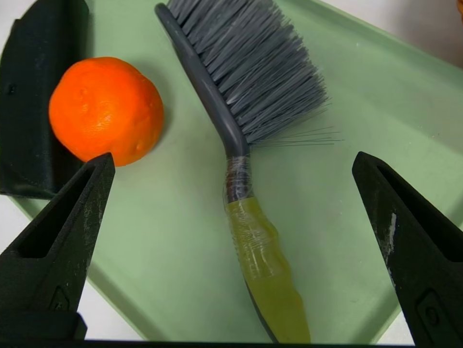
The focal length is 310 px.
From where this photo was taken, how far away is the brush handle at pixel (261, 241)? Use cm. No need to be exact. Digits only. 19
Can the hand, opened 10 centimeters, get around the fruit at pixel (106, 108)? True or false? true
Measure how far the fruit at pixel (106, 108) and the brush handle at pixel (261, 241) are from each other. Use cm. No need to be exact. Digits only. 12
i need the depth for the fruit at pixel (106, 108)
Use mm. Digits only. 187
